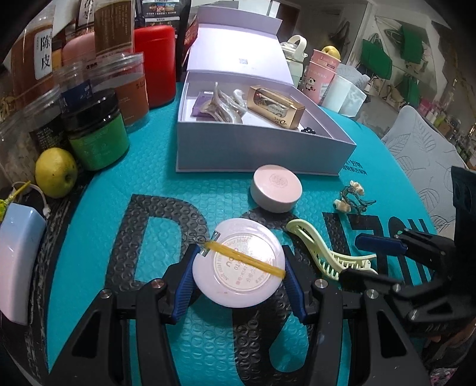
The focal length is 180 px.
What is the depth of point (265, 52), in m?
0.318
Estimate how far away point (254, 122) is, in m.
0.280
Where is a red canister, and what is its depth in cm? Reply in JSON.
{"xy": [155, 74], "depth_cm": 22.1}
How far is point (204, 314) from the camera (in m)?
0.105
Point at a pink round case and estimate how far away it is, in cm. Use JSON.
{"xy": [277, 191], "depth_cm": 16.3}
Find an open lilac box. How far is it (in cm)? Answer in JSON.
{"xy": [256, 160], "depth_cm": 19.1}
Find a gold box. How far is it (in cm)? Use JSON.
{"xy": [277, 105], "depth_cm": 27.1}
